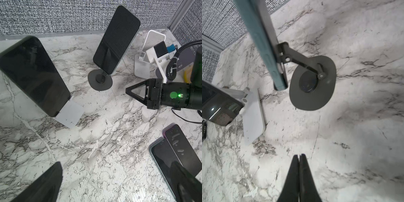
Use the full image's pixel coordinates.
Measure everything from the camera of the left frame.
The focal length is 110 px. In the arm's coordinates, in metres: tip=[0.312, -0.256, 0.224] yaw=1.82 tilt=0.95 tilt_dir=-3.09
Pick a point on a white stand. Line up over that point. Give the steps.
White stand: at (70, 113)
Where the gripper would land: (90, 165)
Error right in the picture ≈ -0.067 m
Error up in the picture ≈ 0.120 m
Picture right, in the arm's axes = (cos(yaw), sin(yaw)) = (cos(1.82), sin(1.82)) = (-0.247, 0.969)
Picture up, in the arm's axes = (-sin(yaw), cos(yaw)) = (-0.969, -0.247)
Move = error right × picture right + error up × picture up = -0.067 × (-0.247, 0.969) + 0.120 × (-0.969, -0.247) = (-0.100, -0.095) m
Goal = tip + move = (0.312, -0.256) + (-0.100, -0.095) = (0.212, -0.351) m
Length of the move = √((-0.100)² + (-0.095)²) = 0.138 m
Lined up before moving (within 0.02 m)? 0.138 ≥ 0.02, so no
